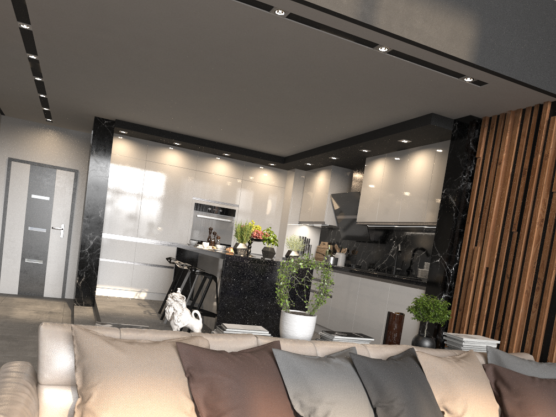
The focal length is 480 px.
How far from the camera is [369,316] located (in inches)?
205

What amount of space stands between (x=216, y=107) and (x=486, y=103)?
8.70ft

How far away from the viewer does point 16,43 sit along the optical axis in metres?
4.31

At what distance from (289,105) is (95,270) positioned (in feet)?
11.7

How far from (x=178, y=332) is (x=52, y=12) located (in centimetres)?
258

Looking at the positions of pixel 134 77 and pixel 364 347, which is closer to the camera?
pixel 364 347

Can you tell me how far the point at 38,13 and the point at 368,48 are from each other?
2295 millimetres

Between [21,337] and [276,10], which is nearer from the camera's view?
[276,10]

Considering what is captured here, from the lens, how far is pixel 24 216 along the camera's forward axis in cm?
746

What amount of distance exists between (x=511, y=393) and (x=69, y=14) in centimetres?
371

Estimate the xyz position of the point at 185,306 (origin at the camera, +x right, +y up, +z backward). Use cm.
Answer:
(-49, -52, -251)

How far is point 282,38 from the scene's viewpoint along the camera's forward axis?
3.44 meters

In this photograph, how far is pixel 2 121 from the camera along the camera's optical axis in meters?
7.45

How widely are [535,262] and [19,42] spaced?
448cm

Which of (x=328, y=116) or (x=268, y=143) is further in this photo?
(x=268, y=143)

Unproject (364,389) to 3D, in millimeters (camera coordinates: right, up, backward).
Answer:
(412, -854, -2199)

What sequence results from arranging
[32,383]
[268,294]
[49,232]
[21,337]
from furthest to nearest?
[49,232], [21,337], [268,294], [32,383]

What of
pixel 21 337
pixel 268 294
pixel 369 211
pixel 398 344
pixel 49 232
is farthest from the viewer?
pixel 49 232

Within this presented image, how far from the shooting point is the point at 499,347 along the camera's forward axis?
369 cm

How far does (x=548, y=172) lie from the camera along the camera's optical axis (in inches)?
145

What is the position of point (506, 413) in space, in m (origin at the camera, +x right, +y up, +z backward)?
(1.22, -1.08, -2.43)

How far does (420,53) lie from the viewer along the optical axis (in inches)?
132

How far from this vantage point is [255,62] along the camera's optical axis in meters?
3.92
